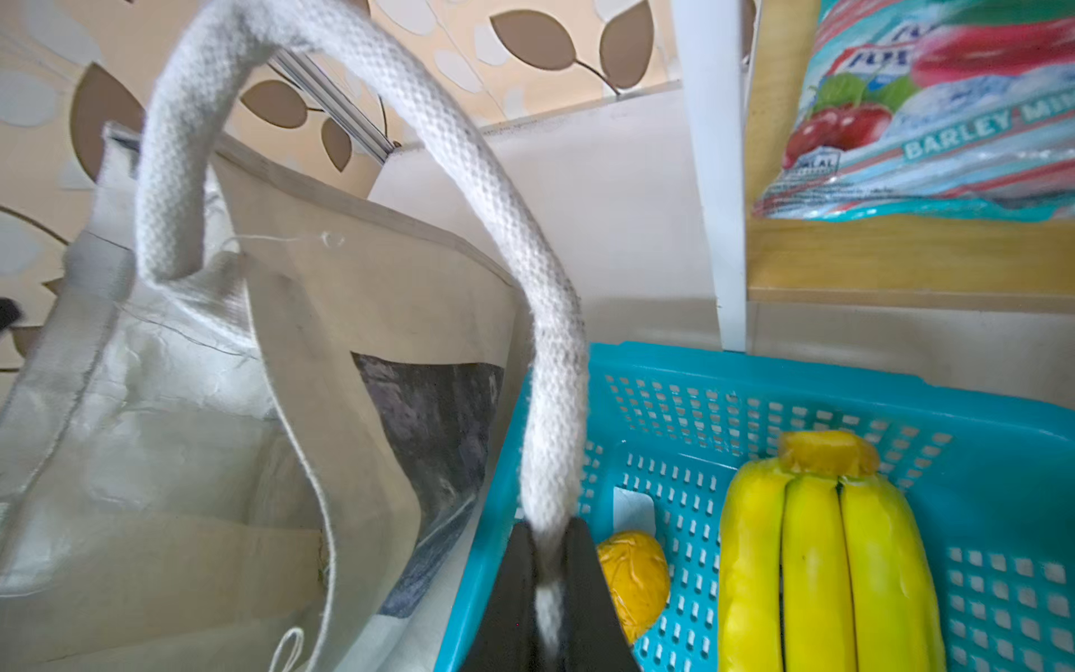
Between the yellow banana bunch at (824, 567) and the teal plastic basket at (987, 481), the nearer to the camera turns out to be the teal plastic basket.
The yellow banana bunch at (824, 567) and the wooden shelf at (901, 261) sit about 15.6cm from each other.
